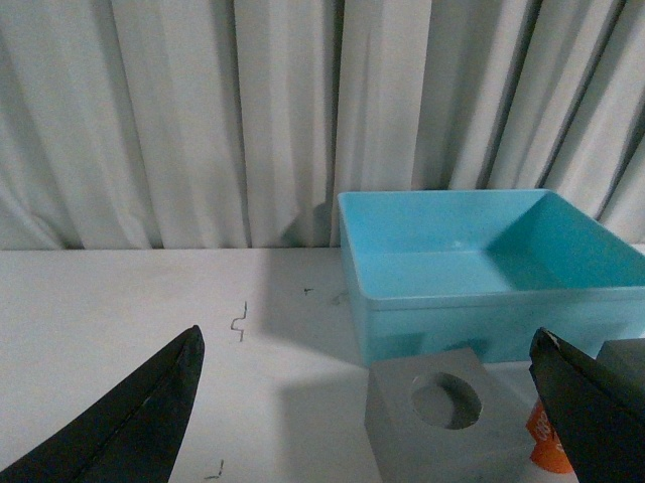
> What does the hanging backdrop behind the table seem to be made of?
Fabric
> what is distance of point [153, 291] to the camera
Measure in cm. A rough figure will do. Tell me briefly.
Estimated at 53 centimeters.
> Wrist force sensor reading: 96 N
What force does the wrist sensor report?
96 N
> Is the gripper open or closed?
Open
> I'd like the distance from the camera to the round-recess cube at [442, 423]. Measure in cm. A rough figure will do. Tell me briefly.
Looks like 29 centimeters.
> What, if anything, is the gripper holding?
Nothing
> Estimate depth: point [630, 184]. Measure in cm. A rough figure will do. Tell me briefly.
Looks like 59 centimeters.
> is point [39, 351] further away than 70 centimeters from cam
No
